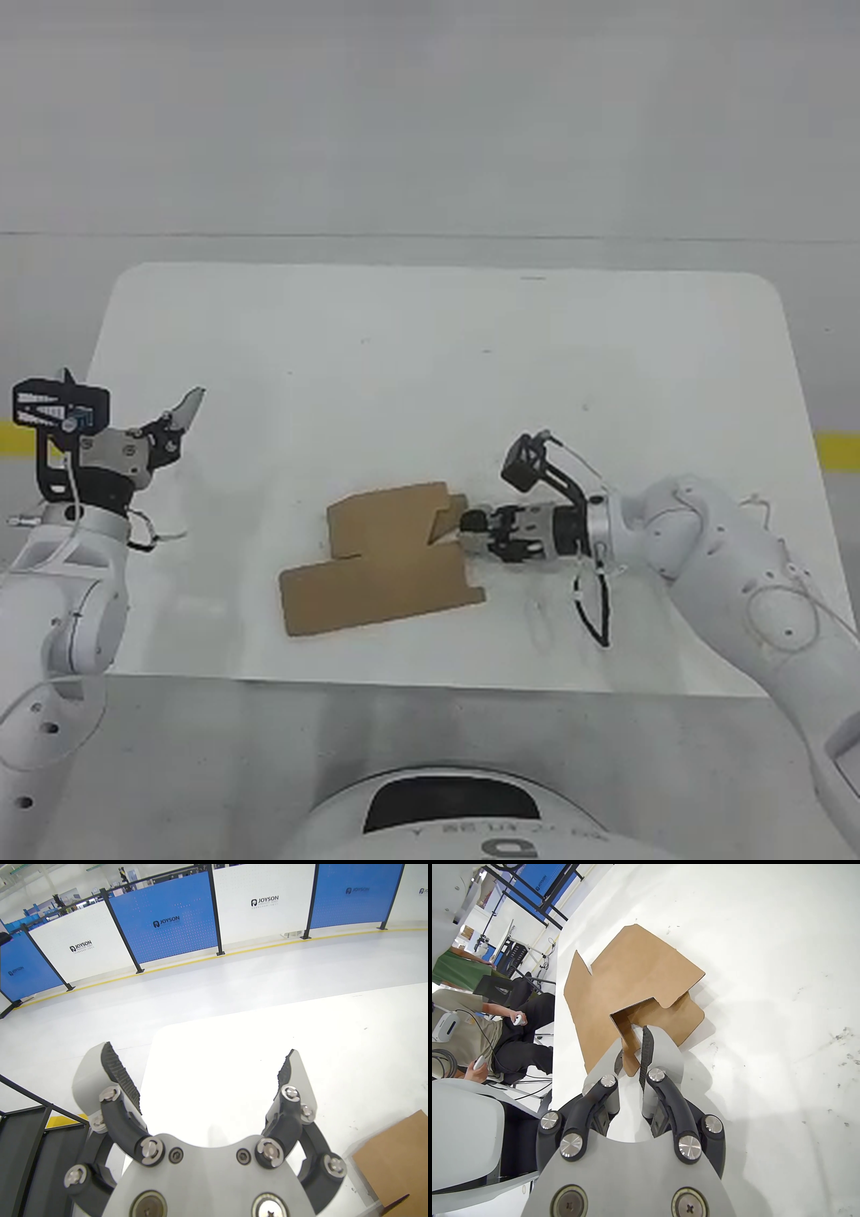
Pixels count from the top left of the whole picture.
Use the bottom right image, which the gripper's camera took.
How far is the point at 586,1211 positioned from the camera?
0.135 feet

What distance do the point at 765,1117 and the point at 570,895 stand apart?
13.843 feet

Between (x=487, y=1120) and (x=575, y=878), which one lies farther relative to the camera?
(x=575, y=878)

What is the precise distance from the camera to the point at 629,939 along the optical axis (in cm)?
16.8

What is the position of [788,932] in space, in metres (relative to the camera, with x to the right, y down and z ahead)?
(0.109, -0.075, 0.104)

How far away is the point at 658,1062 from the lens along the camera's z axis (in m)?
0.097

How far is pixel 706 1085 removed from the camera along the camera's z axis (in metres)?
0.109

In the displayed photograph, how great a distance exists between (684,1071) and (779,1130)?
6.4cm

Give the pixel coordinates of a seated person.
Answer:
[472,1031]

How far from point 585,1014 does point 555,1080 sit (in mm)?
117

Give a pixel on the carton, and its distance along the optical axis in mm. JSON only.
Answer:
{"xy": [633, 975], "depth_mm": 149}

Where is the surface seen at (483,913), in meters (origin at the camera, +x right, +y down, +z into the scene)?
(-2.949, -2.355, 2.816)

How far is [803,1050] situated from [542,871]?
13.312ft

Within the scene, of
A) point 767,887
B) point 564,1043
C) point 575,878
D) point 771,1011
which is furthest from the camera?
point 575,878

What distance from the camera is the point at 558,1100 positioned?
21.2cm

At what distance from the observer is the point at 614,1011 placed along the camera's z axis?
15.0cm

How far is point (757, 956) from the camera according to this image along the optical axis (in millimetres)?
113

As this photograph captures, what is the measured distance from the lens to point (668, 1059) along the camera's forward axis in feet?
0.321

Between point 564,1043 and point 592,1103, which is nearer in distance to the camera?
point 592,1103
